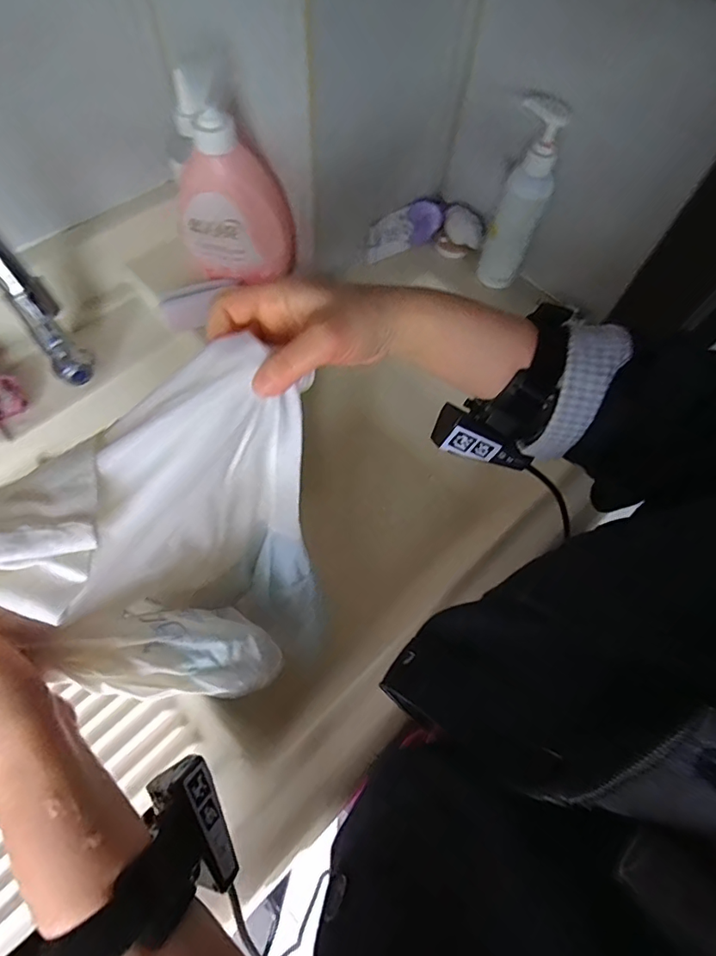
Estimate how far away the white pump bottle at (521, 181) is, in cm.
53.1
